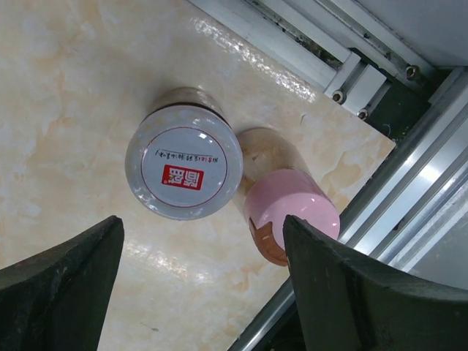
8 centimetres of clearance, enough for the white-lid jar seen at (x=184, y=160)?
yes
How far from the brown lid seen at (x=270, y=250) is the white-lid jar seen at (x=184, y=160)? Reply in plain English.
The brown lid seen at (x=270, y=250) lies at a distance from the white-lid jar seen at (x=184, y=160) of about 6.9 centimetres.
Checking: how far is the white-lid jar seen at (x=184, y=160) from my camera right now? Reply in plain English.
The white-lid jar seen at (x=184, y=160) sits 16.1 centimetres from the camera.
